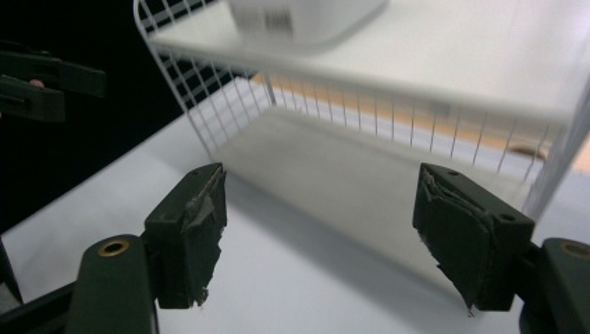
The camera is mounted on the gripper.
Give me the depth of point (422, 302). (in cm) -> Approximately 27.3 cm.
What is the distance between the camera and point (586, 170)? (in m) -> Approximately 0.328 m.
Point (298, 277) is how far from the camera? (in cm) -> Approximately 31.9 cm.
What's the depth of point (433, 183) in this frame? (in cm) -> Approximately 8.9 cm.
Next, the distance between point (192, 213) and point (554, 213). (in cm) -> Approximately 36.6 cm.
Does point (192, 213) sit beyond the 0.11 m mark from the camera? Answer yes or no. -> No.
